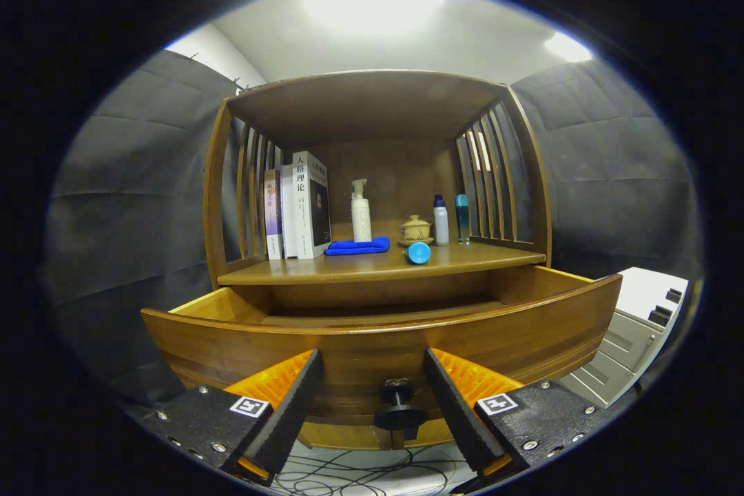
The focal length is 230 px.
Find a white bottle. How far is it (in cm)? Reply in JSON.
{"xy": [359, 202], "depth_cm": 50.7}
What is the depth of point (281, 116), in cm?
36.0
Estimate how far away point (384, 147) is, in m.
0.584
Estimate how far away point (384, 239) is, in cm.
56.8
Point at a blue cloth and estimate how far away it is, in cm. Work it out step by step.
Pixel: (341, 246)
Endpoints: (325, 250), (388, 243)
Size in the image = sqrt((388 - 325)**2 + (250 - 243)**2) = 63 px
Real size ~ 13.4 cm
Depth = focal length * real size / size in the image = 230 * 13.4 / 63 = 48.9 cm
